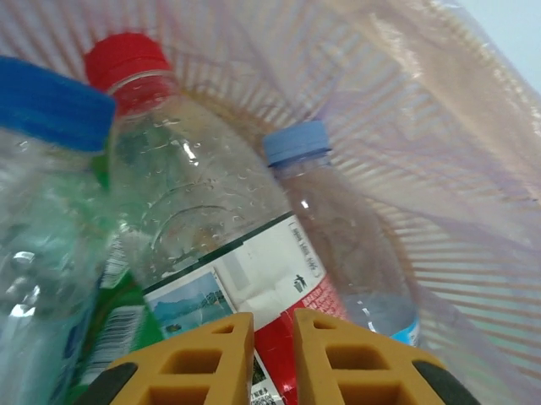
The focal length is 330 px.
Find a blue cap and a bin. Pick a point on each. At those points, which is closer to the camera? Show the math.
Blue cap: pixel (305, 139), depth ≈ 15.3 cm
Bin: pixel (433, 121), depth ≈ 12.4 cm
Comparison: 12.4 < 15.3
Closer to the camera: bin
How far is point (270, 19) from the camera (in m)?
0.12
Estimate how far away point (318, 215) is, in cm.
16.4
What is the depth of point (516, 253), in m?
0.13
